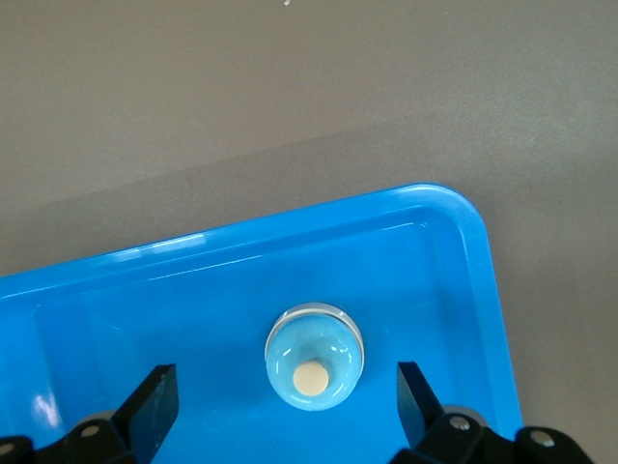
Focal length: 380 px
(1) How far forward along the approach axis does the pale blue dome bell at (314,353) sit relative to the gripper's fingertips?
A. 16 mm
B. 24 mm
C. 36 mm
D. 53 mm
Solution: D
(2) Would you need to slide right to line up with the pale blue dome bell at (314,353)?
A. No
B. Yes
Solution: B
